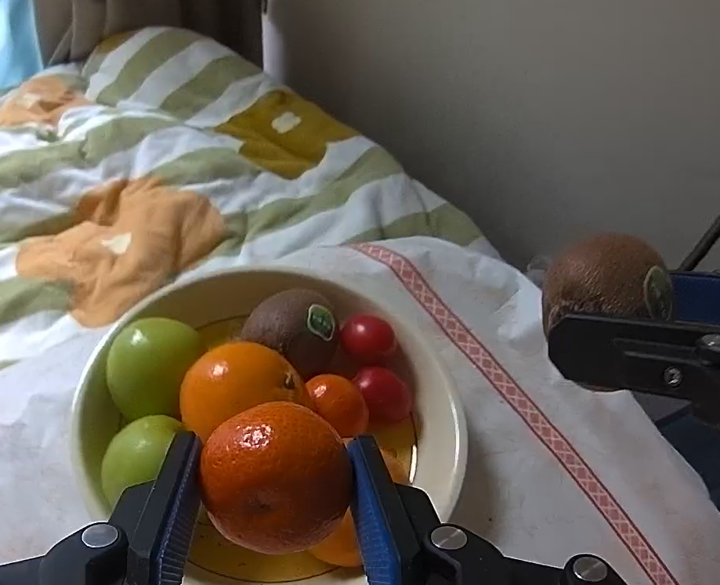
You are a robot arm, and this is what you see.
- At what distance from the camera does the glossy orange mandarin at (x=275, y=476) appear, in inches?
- 3.7 inches
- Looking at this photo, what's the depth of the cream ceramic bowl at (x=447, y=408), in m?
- 0.248 metres
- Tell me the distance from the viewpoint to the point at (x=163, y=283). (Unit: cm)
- 55.1 centimetres
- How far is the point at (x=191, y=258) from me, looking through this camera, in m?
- 0.583 metres
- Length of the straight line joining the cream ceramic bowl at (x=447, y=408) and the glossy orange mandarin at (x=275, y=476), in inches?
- 6.6 inches
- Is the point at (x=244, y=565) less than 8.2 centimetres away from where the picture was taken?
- no
